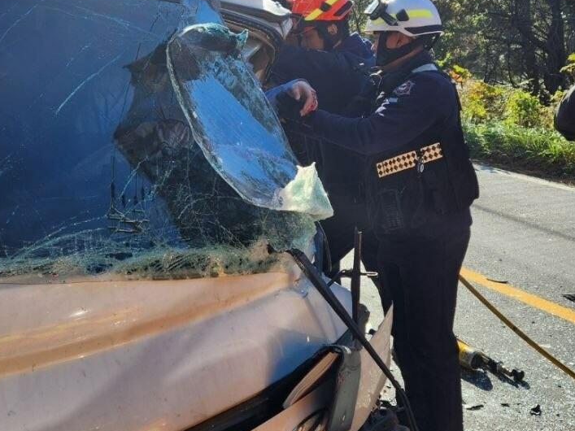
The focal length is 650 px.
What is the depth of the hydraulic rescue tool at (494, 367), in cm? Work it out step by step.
Opposite edges: (458, 350), (524, 382)
Physical size across the view ≈ 42.8 cm
Size in pixels = sqrt((524 - 458)^2 + (382 - 350)^2) = 73 px
Depth = focal length * physical size / size in pixels = 650 * 42.8 / 73 = 381.1 cm
